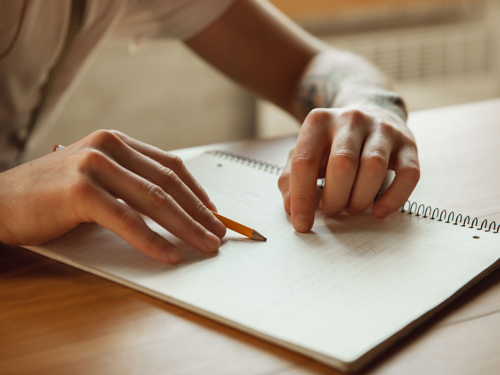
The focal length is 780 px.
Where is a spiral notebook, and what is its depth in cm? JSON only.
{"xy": [304, 272], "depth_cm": 43.4}
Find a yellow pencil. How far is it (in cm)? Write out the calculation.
Pixel: (239, 228)
Endpoints: (210, 211), (267, 240)
Span in pixels = √((267 - 210)² + (240 - 211)²) = 64 px
Actual span ≈ 3.9 cm
Distance = focal length × actual span / span in pixels = 780 × 3.9 / 64 = 47.5 cm
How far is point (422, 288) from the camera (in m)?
0.42
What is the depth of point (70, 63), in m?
0.70
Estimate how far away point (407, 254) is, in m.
0.45
